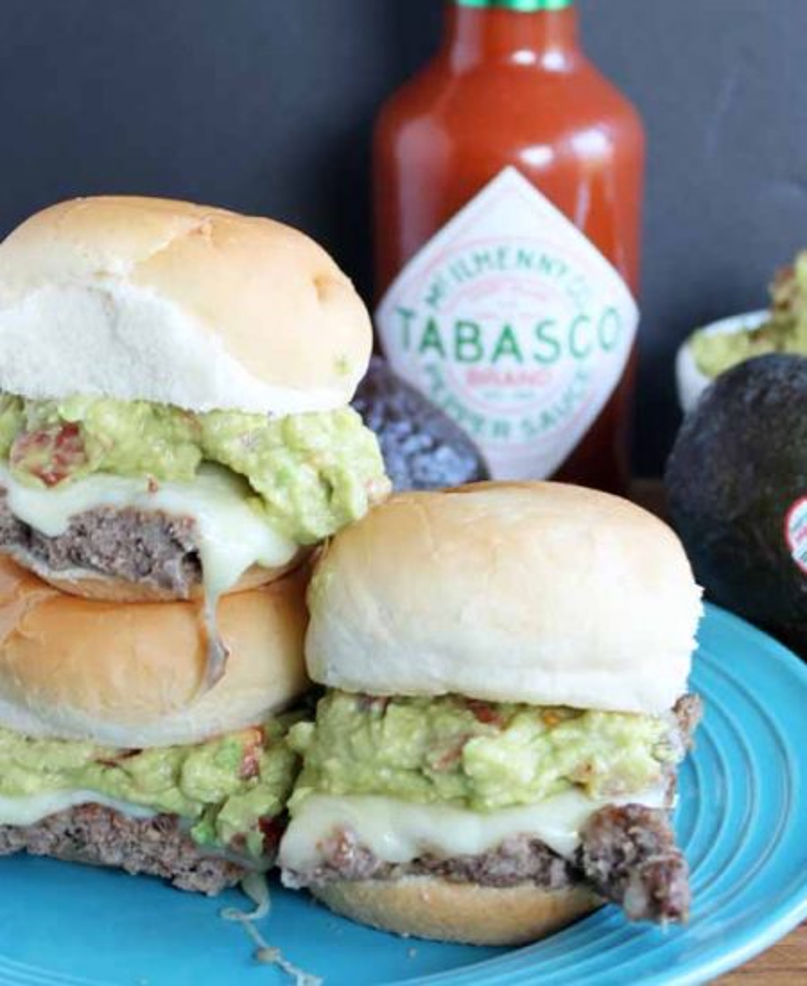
Operator: Can u tell how long the melted white cheese slice at (x=438, y=825) is
Robot: Roughly 0.068 metres
Operator: Would you mind estimating how wide the slider burger at (x=495, y=716) is?
Robot: Roughly 0.067 metres
Operator: Need depth of the beef patty at (x=599, y=857) from the camera.
Robot: Roughly 0.456 metres
Operator: how big is the top bun at (x=506, y=601) lengthwise
Robot: Roughly 0.069 metres
